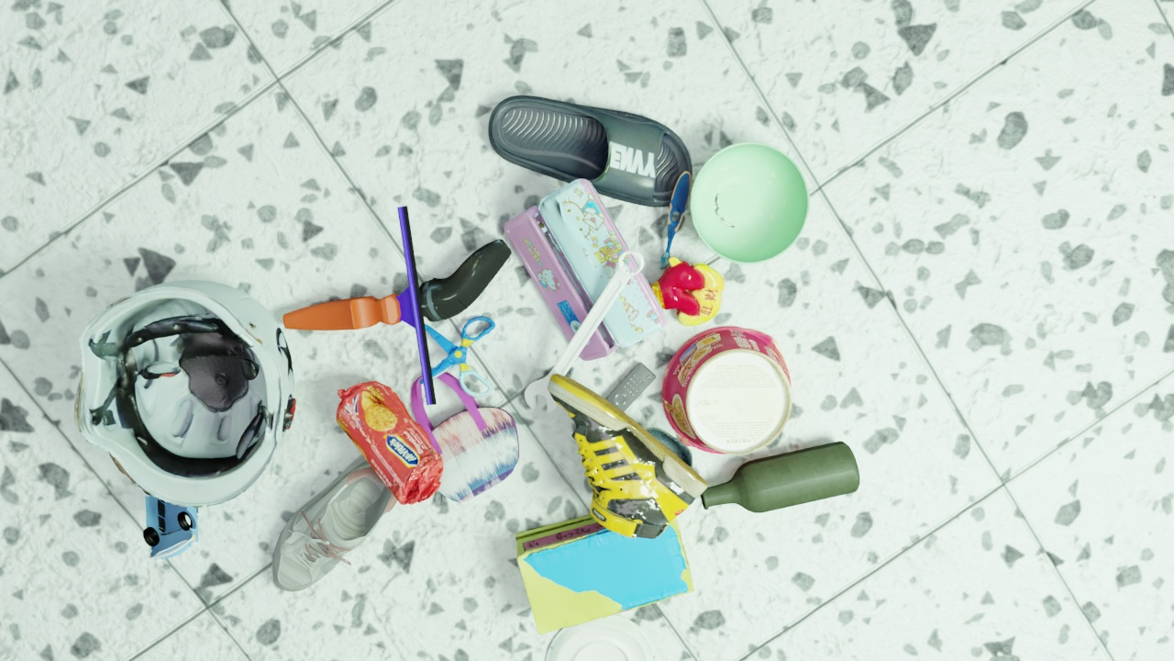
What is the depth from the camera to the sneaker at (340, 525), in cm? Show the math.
Edge pixels: (273, 577), (380, 479)
Real span across the view ≈ 18.9 cm
Span in pixels = √((380 − 273)² + (577 − 479)²) = 145 px
Focal length ≈ 840 px
Depth = focal length × real span / span in pixels = 840 × 18.9 / 145 = 109.5 cm
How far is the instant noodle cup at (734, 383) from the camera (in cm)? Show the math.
Edge pixels: (661, 391), (791, 391)
Real span across the view ≈ 17.0 cm
Span in pixels = 791 − 661 = 130 px
Depth = focal length × real span / span in pixels = 840 × 17.0 / 130 = 109.8 cm
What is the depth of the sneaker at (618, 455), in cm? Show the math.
Edge pixels: (551, 375), (685, 510)
Real span across the view ≈ 23.8 cm
Span in pixels = √((685 − 551)² + (510 − 375)²) = 190 px
Depth = focal length × real span / span in pixels = 840 × 23.8 / 190 = 105.2 cm
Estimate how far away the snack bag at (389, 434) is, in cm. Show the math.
Edge pixels: (350, 387), (432, 494)
Real span across the view ≈ 17.1 cm
Span in pixels = √((432 − 350)² + (494 − 387)²) = 135 px
Depth = focal length × real span / span in pixels = 840 × 17.1 / 135 = 106.4 cm
